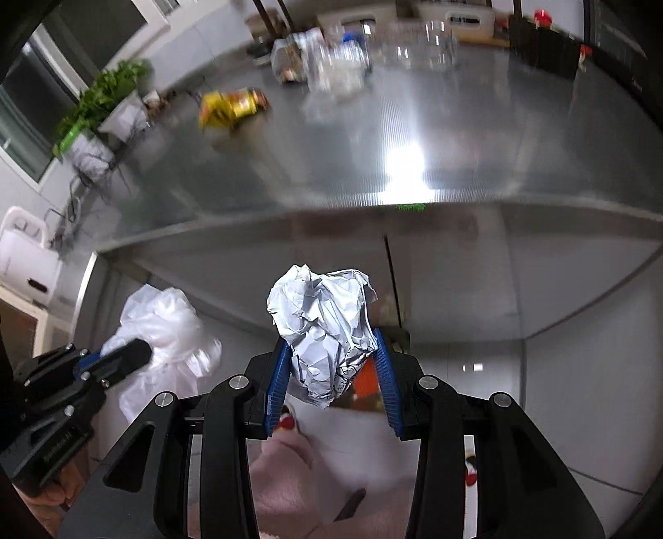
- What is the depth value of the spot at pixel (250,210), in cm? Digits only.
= 18.7
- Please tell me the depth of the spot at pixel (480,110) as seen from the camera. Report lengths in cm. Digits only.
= 16.6
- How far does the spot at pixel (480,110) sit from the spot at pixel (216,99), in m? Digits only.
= 0.270
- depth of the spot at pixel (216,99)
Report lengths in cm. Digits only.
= 21.4
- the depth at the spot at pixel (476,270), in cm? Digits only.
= 24.8
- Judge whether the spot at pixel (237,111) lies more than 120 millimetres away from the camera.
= Yes.
